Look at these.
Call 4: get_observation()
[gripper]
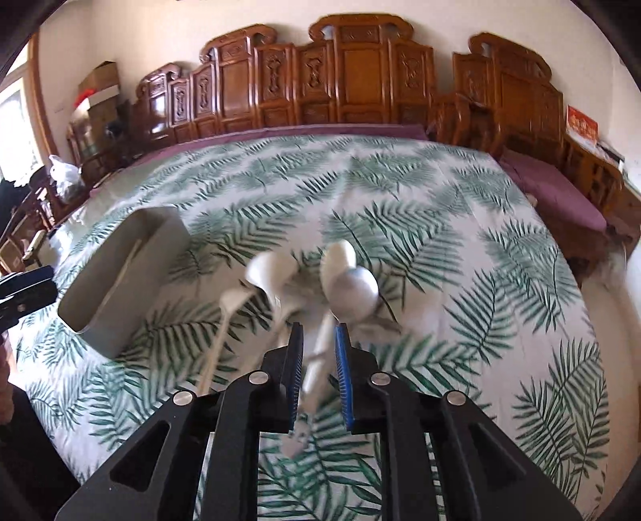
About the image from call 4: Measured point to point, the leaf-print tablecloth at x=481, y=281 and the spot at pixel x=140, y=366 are 35.8 cm apart.
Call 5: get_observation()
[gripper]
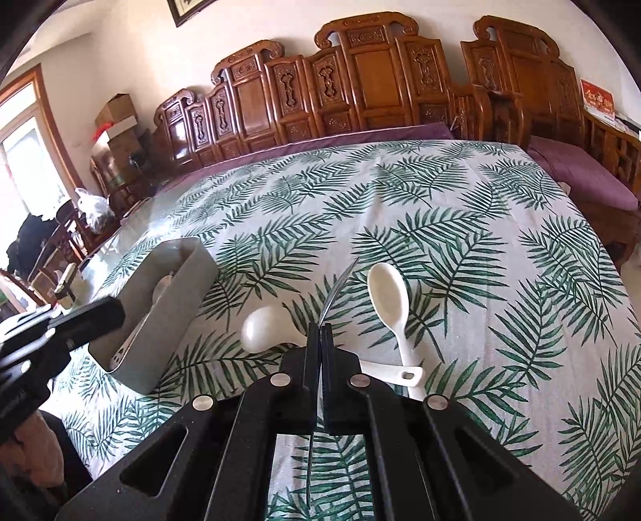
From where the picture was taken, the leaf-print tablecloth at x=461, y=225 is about 25.8 cm away.
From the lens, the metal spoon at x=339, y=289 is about 23.8 cm away.
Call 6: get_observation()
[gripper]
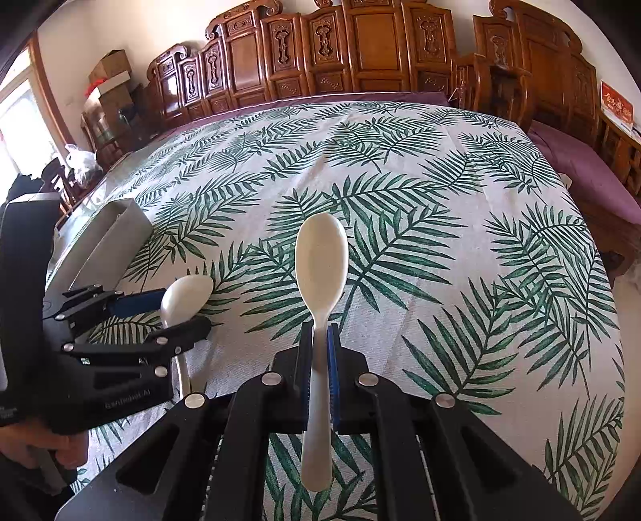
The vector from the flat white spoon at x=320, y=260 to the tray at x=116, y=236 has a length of 25.3 cm.
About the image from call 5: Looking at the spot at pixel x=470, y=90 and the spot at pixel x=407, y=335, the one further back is the spot at pixel x=470, y=90.
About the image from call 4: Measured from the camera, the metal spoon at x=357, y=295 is 20.9 cm away.
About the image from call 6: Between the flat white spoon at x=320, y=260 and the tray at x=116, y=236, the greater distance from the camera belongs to the tray.
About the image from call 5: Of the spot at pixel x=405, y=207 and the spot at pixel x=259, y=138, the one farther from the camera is the spot at pixel x=259, y=138.
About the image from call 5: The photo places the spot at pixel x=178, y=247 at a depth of 32.3 cm.
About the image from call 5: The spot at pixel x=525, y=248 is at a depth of 20.3 cm.
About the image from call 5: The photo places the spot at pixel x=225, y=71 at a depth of 104.1 cm.
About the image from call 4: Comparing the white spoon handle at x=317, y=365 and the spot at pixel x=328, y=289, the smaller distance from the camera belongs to the white spoon handle at x=317, y=365.
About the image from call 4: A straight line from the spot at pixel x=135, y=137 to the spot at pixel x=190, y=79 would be 72.9 cm long.
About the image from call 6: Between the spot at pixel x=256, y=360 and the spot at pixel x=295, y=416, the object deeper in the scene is the spot at pixel x=256, y=360.
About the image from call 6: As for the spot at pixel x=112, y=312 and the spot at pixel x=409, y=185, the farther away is the spot at pixel x=409, y=185.
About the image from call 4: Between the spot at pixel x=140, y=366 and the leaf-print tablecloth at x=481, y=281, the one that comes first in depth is the spot at pixel x=140, y=366.
